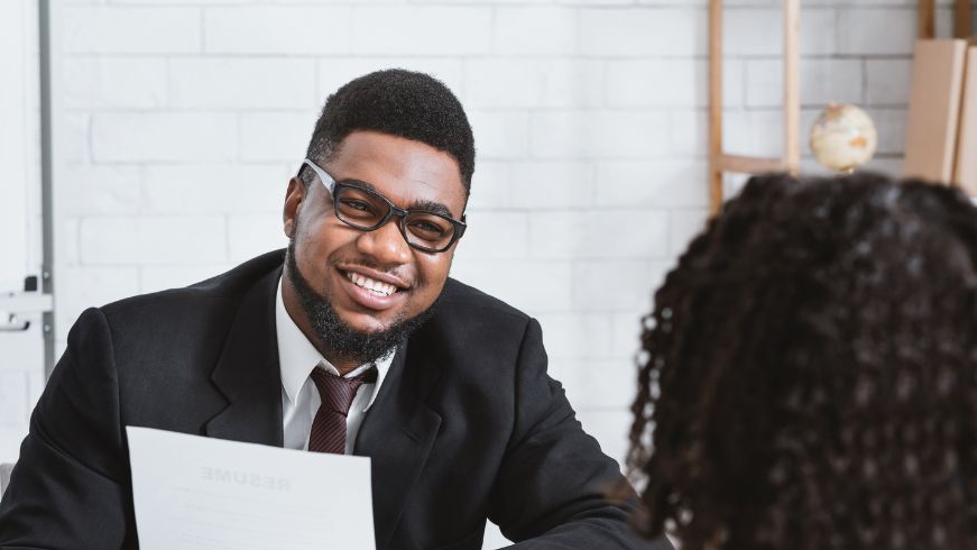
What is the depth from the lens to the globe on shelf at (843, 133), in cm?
374.0
